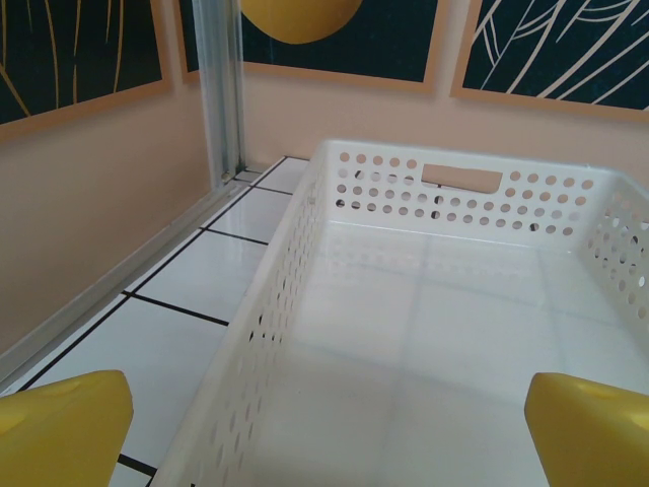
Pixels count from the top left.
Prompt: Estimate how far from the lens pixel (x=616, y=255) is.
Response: 12.1 inches, roughly.

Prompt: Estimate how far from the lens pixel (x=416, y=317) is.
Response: 11.2 inches, roughly.

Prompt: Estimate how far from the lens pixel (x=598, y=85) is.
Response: 15.3 inches, roughly.

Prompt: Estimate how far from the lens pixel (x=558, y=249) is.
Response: 14.2 inches, roughly.

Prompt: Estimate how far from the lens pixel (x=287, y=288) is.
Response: 9.7 inches, roughly.

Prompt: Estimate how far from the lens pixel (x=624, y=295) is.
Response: 11.5 inches, roughly.

